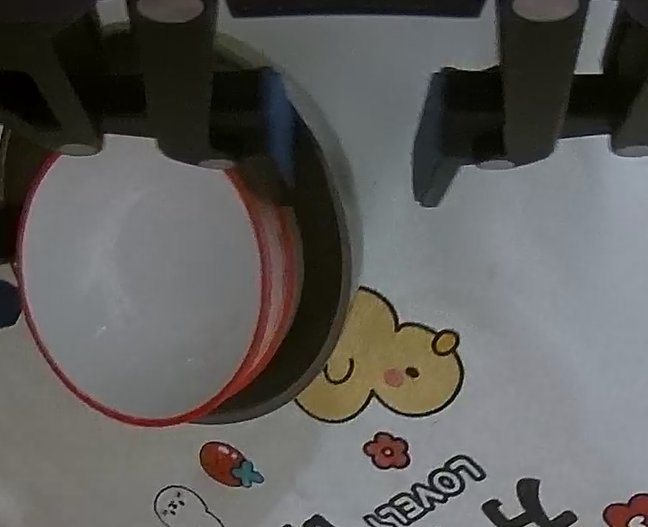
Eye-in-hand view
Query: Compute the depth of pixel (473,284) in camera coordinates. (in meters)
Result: 0.207m.
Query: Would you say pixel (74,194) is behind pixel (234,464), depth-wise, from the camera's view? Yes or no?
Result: No.
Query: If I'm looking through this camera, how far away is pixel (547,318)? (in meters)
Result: 0.202m.
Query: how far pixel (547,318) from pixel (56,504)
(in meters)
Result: 0.315m.
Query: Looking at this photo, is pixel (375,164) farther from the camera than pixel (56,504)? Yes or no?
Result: No.
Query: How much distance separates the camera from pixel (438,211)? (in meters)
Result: 0.202m.
